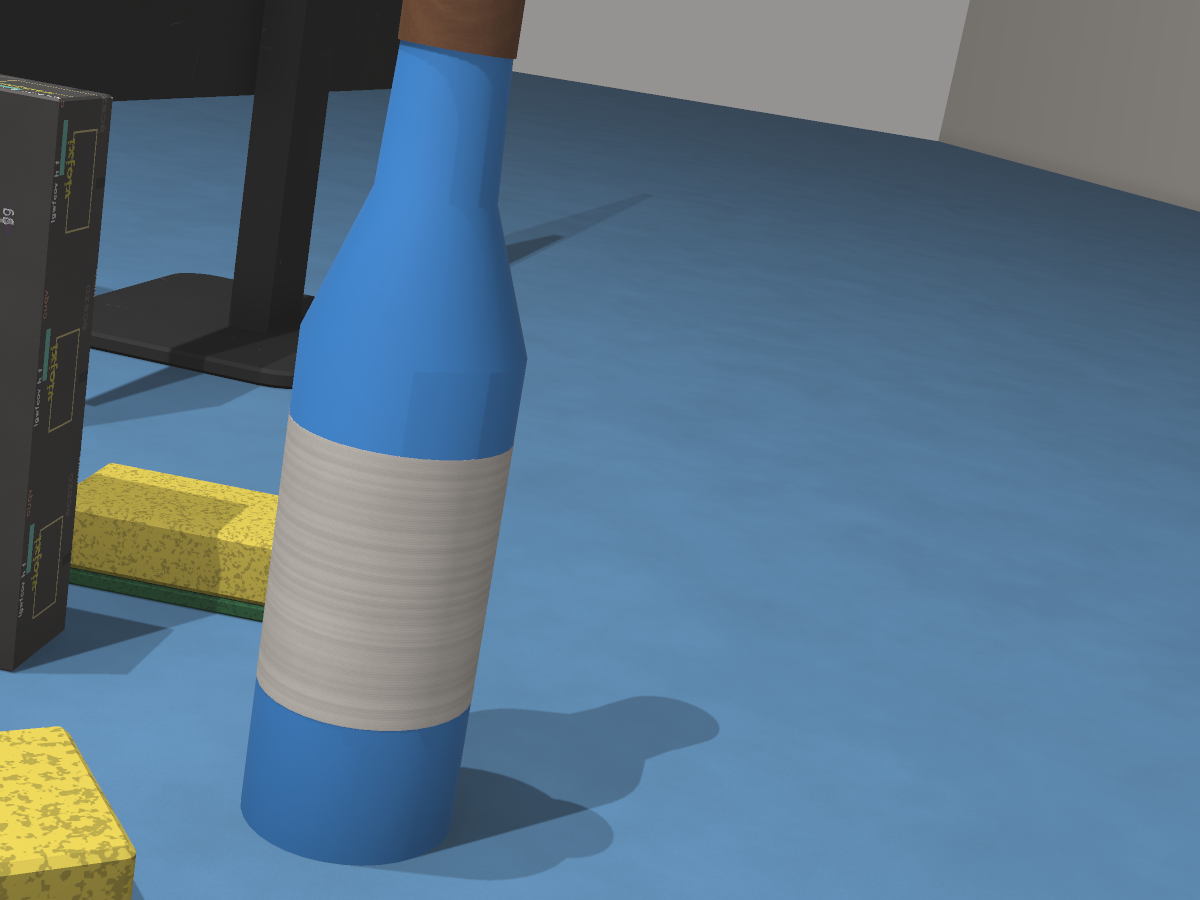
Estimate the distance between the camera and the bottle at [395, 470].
40.2 centimeters
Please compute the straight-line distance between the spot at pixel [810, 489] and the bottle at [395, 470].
50.5 centimeters
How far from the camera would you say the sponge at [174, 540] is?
57.2 centimeters
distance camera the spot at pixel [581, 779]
50.3 centimeters
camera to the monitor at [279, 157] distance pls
94.2 centimeters
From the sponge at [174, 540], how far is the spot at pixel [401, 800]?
18.2 centimeters
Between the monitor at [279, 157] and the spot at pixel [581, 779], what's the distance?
54.9 centimeters
